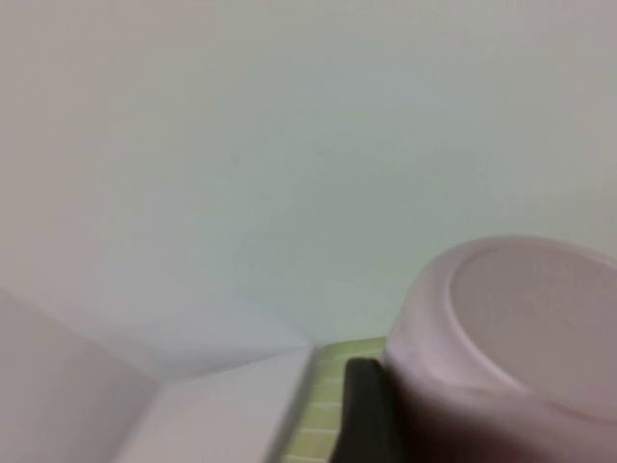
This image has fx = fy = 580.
[INFO] sensor-to-pixel <307, 271> distance: 72.7 centimetres.
[INFO] deeper object, pixel <384, 38> vs pixel <458, 180>: Pixel <458, 180>.
[INFO] camera-to-pixel <491, 145> distance: 47.4 centimetres.
[INFO] direct distance pixel <384, 38>–pixel <184, 276>: 51.2 centimetres.
[INFO] est. distance pixel <341, 37> to pixel <307, 271>: 34.9 centimetres.
